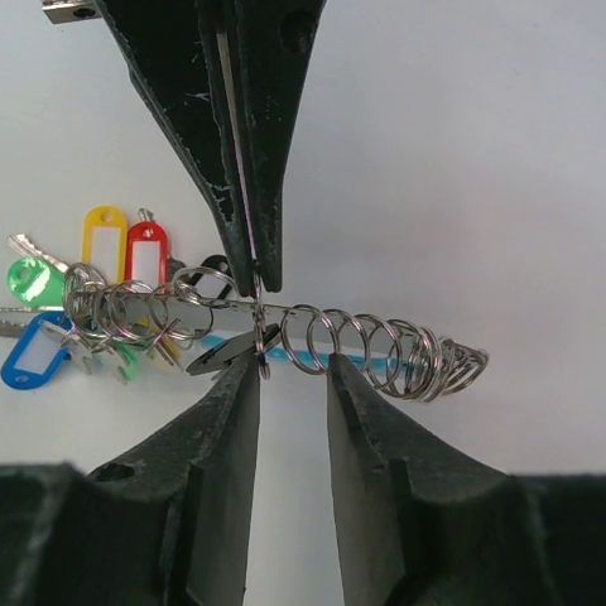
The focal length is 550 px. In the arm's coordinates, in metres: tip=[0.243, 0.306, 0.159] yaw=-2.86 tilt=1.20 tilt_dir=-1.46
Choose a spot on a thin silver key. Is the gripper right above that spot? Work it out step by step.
Thin silver key: pixel (24, 246)
Spot straight below the gripper: (179, 408)
Offset right in the picture ≈ -0.083 m
Offset up in the picture ≈ 0.077 m
Picture right, in the arm's axes = (cos(yaw), sin(yaw)) = (cos(-2.86), sin(-2.86)) = (-0.961, -0.278)
Picture up, in the arm's axes = (-sin(yaw), cos(yaw)) = (0.278, -0.961)
Move = offset right × picture right + offset up × picture up = -0.083 × (-0.961, -0.278) + 0.077 × (0.278, -0.961) = (0.101, -0.051) m
Goal = tip + move = (0.243, 0.306) + (0.101, -0.051) = (0.344, 0.255) m
Distance to move = √(0.101² + (-0.051)²) = 0.113 m
Lined up (within 0.02 m)? 0.113 ≥ 0.02, so no
